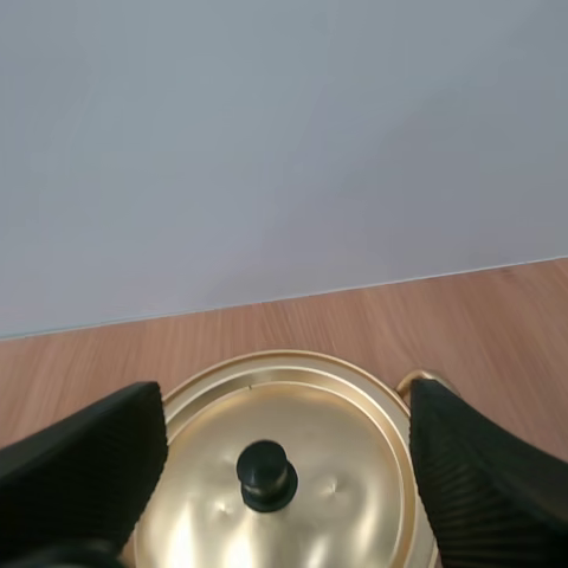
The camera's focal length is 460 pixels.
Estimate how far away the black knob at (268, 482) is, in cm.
22.3
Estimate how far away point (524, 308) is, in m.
0.391
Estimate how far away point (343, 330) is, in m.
0.386
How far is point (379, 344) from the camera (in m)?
0.373
